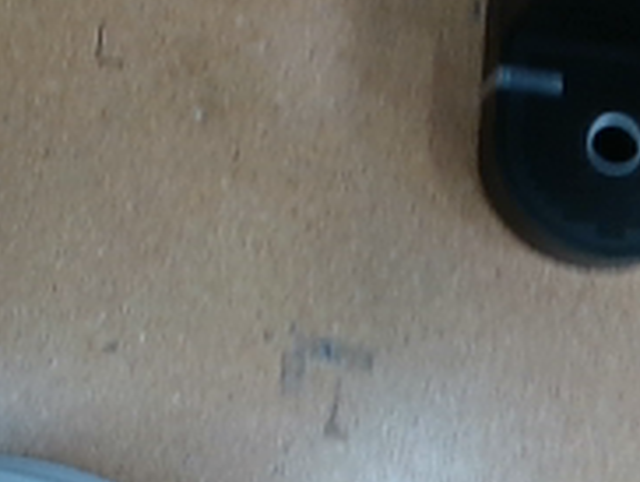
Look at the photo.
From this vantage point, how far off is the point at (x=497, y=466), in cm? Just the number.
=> 52.6
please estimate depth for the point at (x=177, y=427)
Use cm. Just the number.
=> 50.8
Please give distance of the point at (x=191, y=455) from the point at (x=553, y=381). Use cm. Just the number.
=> 18.1
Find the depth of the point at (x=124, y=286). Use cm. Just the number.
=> 51.7
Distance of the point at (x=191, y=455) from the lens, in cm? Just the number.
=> 50.6
